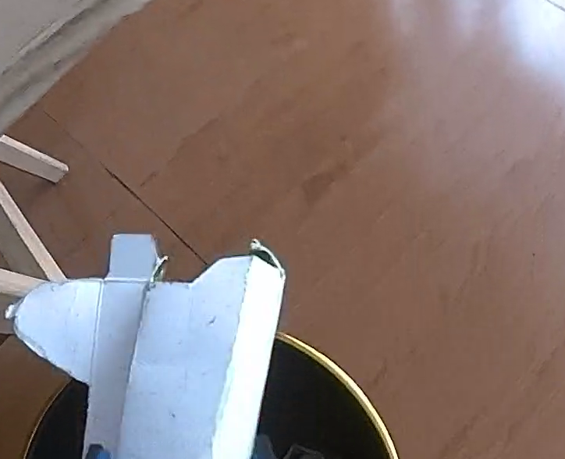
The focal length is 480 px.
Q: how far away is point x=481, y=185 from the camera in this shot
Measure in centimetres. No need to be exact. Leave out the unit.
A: 60
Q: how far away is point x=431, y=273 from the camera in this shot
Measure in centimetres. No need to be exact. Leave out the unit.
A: 55
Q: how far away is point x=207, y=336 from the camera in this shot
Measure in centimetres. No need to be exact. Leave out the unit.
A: 11
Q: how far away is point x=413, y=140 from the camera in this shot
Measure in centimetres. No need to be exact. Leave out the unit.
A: 64
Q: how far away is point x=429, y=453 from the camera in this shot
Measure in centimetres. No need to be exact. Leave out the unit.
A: 45
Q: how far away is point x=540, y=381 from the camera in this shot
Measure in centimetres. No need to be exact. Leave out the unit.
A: 47
